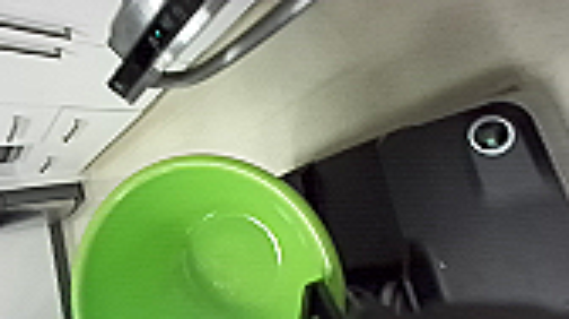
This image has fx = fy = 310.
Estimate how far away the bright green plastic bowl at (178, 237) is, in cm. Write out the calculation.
Actual size ≈ 14.1 cm
Endpoints: (82, 237), (326, 237)
Size in pixels = 326 - 82 = 244 px
Depth = focal length · actual size / size in pixels = 310 · 14.1 / 244 = 17.9 cm
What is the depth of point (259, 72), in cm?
113.2
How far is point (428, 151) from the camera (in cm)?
49.5
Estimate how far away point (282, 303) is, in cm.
18.2
